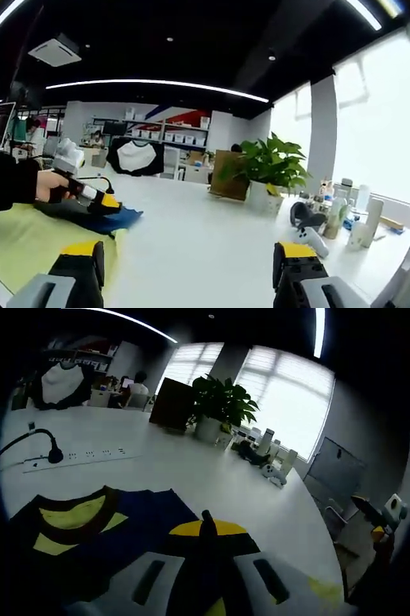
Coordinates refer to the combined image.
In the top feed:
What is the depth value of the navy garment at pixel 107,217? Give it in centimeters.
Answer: 35.3
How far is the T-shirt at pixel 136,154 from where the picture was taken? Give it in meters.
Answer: 1.236
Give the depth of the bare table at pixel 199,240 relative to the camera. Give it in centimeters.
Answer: 36.6
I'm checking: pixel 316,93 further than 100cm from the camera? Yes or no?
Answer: Yes
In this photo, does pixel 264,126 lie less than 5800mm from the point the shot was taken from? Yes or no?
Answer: Yes
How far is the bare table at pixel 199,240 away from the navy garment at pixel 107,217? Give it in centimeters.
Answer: 24.1
